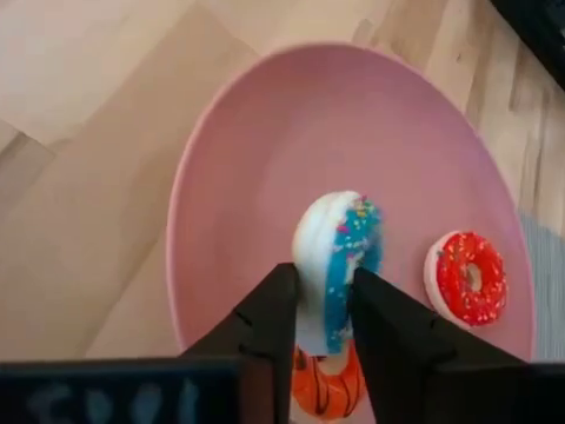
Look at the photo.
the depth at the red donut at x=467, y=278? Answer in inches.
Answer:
7.5
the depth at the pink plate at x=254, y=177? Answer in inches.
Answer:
6.1
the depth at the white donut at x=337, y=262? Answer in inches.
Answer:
3.9
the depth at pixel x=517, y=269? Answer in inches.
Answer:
8.1
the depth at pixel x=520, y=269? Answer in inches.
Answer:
8.1
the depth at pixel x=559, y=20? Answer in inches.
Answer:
12.9
